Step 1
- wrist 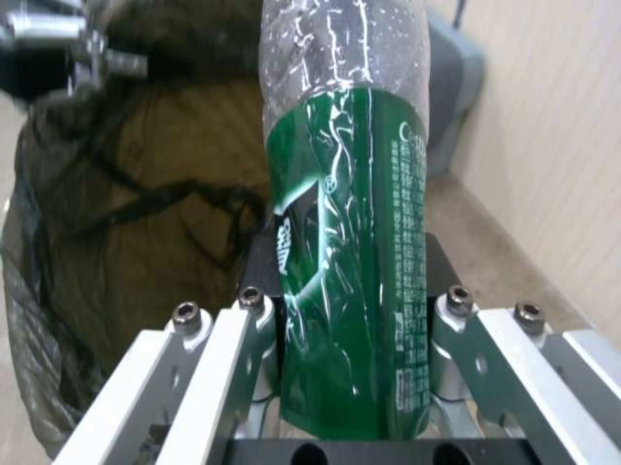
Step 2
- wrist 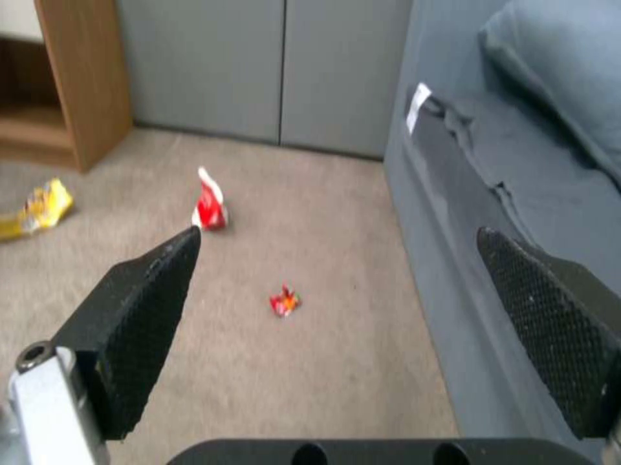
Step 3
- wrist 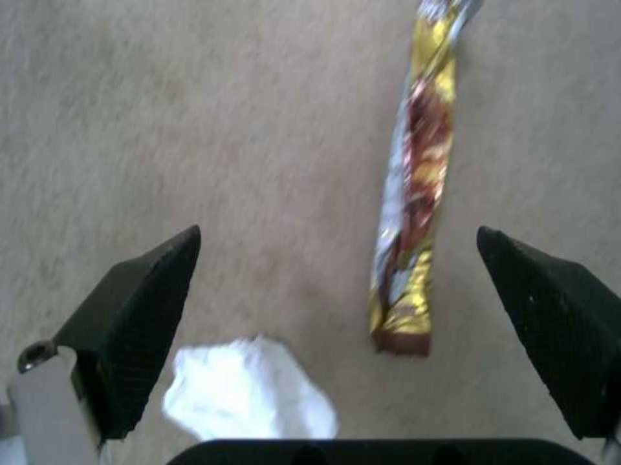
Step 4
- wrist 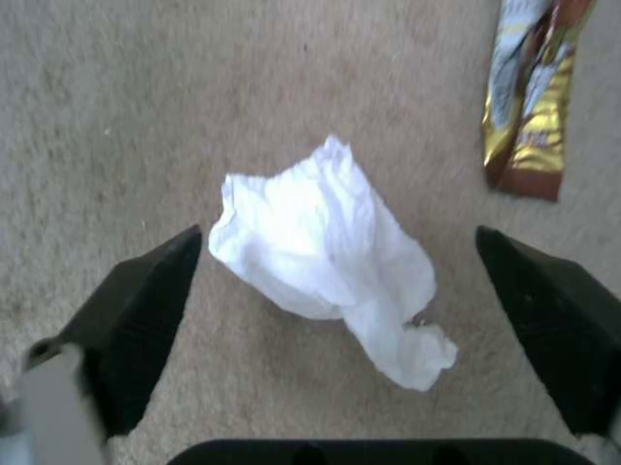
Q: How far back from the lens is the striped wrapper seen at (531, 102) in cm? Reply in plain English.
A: 14.6 centimetres or so.
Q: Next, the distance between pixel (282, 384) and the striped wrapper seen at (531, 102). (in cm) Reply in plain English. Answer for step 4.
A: The distance is about 15.3 centimetres.
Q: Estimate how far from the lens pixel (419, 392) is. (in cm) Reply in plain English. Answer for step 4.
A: Depth: 14.8 centimetres.
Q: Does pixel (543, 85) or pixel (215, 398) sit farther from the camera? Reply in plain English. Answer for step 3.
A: Pixel (543, 85), it's more distant.
